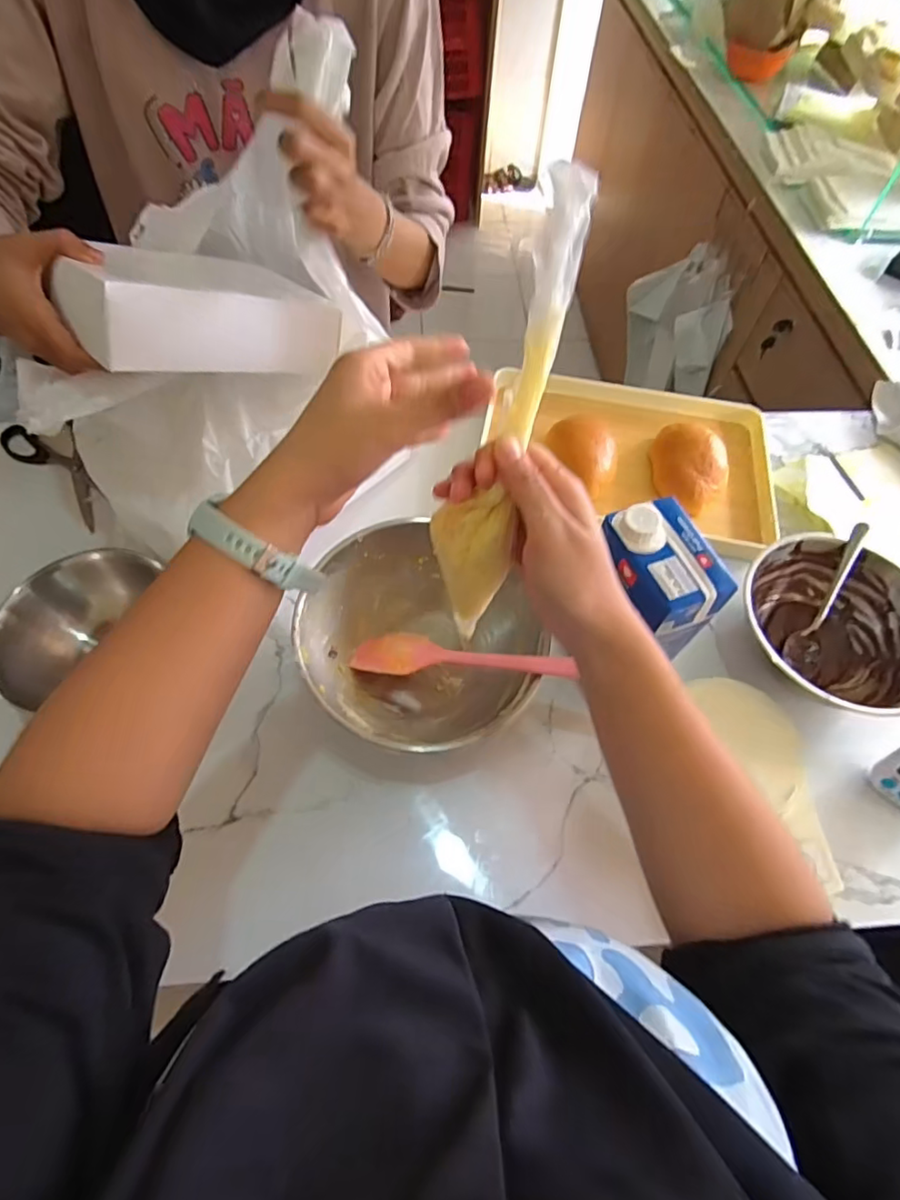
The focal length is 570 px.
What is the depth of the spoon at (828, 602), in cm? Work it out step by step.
Edge pixels: (865, 522), (790, 659)
Physical size parallel to the image plane ~ 15.9 cm
Size in pixels = sqrt((865 - 790)**2 + (659 - 522)**2) = 156 px
Depth = focal length * physical size / size in pixels = 570 * 15.9 / 156 = 58.1 cm
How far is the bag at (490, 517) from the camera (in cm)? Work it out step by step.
Edge pixels: (566, 160), (457, 630)
Physical size parallel to the image plane ~ 28.2 cm
Size in pixels = sqrt((566 - 457)**2 + (630 - 160)**2) = 482 px
Depth = focal length * physical size / size in pixels = 570 * 28.2 / 482 = 33.3 cm
